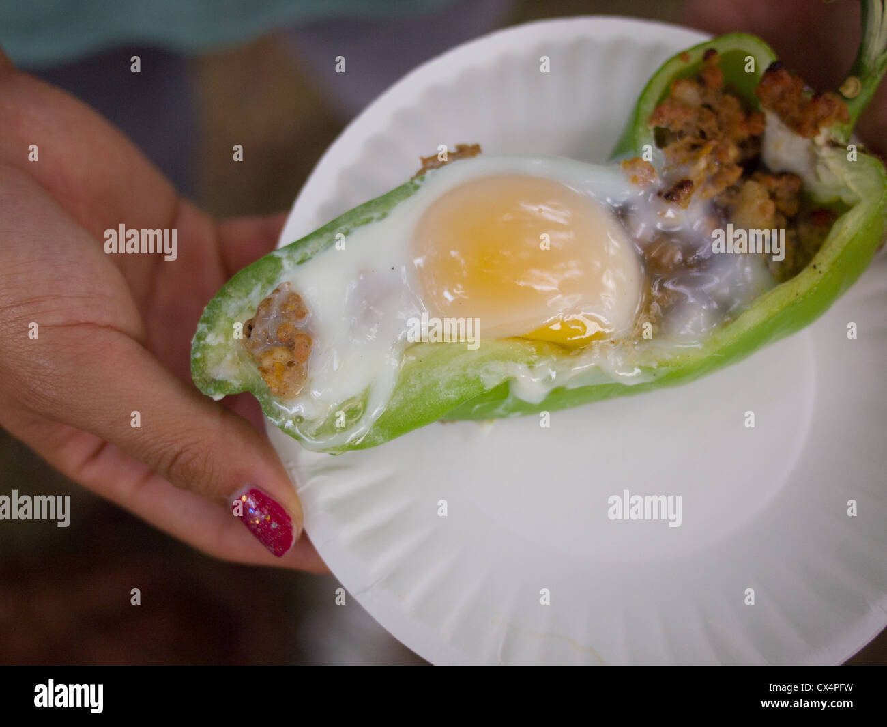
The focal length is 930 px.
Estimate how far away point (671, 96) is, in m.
0.199
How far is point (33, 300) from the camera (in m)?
0.179
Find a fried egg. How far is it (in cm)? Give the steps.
Pixel: (485, 280)
Endpoints: (308, 333), (698, 216)
Size in pixels = √((698 - 308)² + (333 - 216)²) = 407 px
True size ≈ 8.1 cm
Depth = focal length · true size / size in pixels = 930 · 8.1 / 407 = 18.5 cm
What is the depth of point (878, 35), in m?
0.190
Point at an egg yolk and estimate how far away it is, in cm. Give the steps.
Pixel: (528, 260)
Endpoints: (416, 232), (639, 290)
Size in pixels = √((639 - 416)² + (290 - 232)²) = 230 px
True size ≈ 4.5 cm
Depth = focal length · true size / size in pixels = 930 · 4.5 / 230 = 18.2 cm
